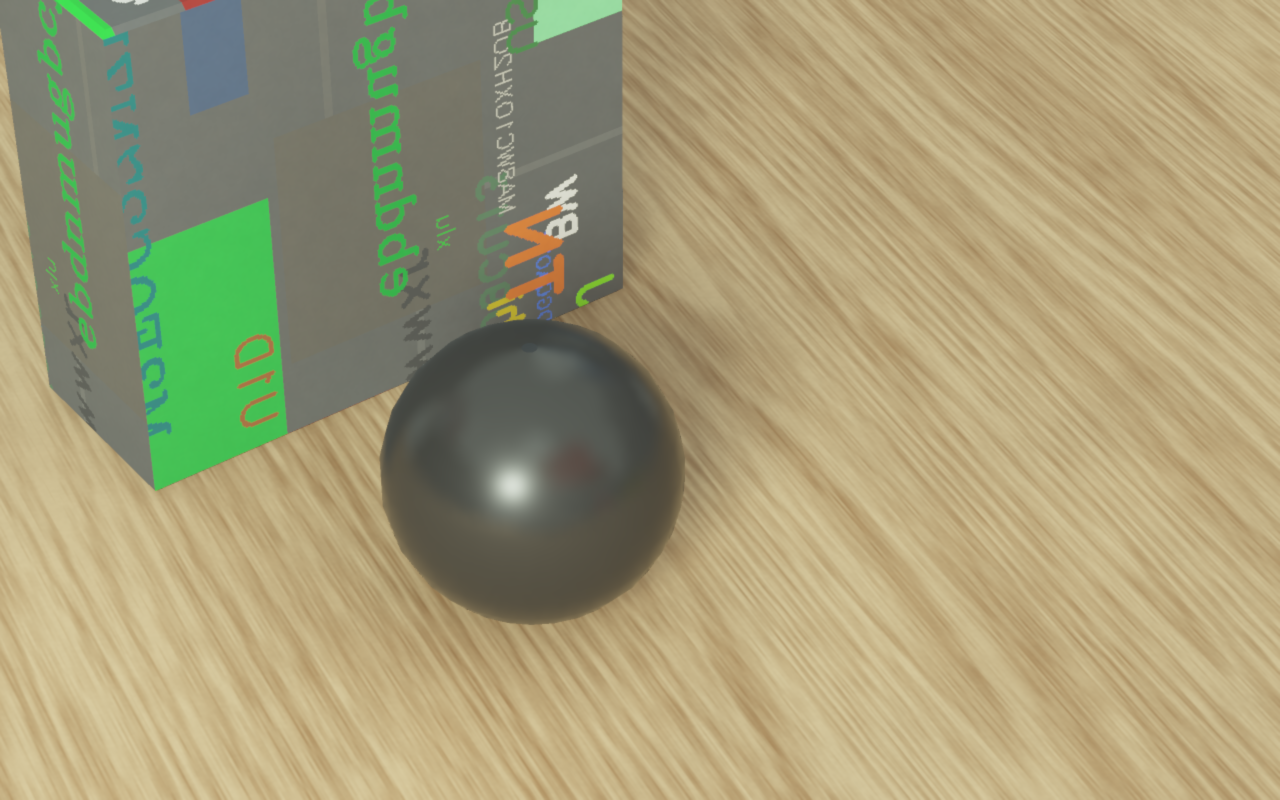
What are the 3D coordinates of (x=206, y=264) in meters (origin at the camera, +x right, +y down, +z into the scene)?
(-0.058, -0.018, 0.434)

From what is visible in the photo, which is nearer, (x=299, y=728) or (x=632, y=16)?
(x=299, y=728)

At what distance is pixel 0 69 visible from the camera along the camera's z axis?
1.769ft

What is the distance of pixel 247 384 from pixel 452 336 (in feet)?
0.114

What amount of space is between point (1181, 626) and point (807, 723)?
54 millimetres

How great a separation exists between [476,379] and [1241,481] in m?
0.115

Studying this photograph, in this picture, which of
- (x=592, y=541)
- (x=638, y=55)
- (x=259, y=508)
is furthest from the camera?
(x=638, y=55)

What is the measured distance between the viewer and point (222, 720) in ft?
1.354

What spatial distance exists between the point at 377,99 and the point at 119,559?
7.2 centimetres

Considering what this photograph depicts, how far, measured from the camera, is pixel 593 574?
1.340 ft

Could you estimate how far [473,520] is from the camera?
1.325ft

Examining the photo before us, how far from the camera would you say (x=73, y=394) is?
18.14 inches

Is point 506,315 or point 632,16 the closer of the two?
point 506,315

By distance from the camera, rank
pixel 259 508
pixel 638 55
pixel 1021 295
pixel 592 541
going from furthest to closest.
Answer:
pixel 638 55 → pixel 1021 295 → pixel 259 508 → pixel 592 541

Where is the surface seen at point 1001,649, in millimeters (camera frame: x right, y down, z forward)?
(47, 33, 424)

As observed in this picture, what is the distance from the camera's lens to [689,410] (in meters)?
0.465

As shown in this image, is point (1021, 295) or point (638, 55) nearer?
point (1021, 295)

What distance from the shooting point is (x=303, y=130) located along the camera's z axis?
433 mm

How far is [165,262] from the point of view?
1.408 ft

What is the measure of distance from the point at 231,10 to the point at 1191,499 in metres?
0.148

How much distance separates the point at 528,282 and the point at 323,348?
0.036 m

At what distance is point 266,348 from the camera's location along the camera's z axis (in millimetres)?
448

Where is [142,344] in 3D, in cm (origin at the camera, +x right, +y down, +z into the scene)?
(-6.7, -0.7, 43.4)
